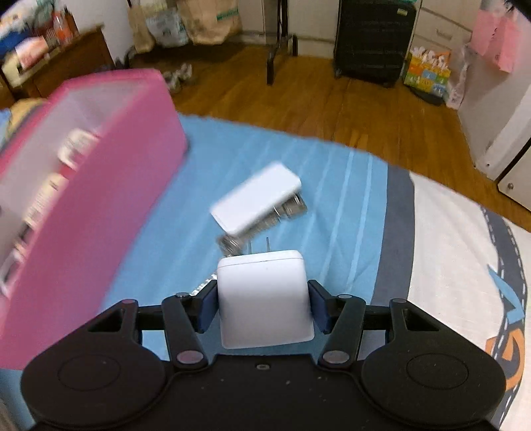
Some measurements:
To tow the pink box at (x=83, y=238) further from the centre of the photo, which side of it should the rope be tied to, left or right?
Answer: left
If you stood where the camera is, facing the same way, which way, right or left, would you turn your head to look straight at the pink box at (x=83, y=238)?
Answer: left
